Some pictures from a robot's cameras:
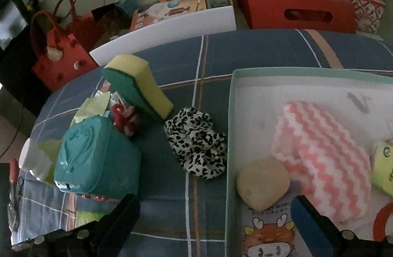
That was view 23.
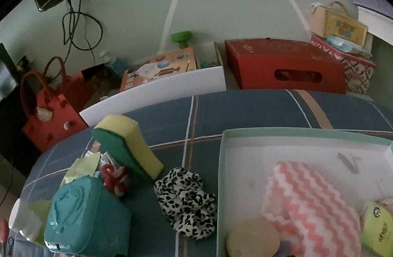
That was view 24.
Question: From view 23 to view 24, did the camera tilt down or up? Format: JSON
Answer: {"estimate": "up"}

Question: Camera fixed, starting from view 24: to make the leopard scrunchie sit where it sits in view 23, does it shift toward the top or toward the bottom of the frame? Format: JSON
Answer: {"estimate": "toward the top"}

